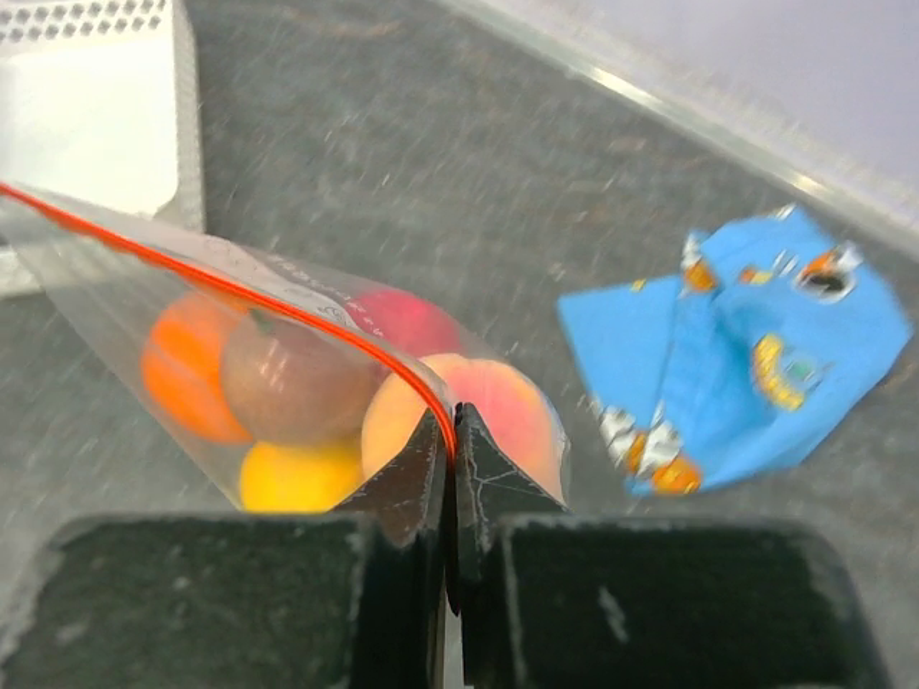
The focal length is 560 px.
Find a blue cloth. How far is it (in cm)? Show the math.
Position in the image: (722, 366)
Edges: (593, 404), (894, 295)
Size in pixels = √((894 - 593)² + (404 - 295)²) = 320 px
True size ≈ 23.0 cm
Distance from the camera = focal length · true size / size in pixels = 560 · 23.0 / 320 = 40.2 cm
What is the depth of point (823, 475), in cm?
38.0
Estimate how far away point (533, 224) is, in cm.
46.2
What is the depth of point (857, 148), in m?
0.488
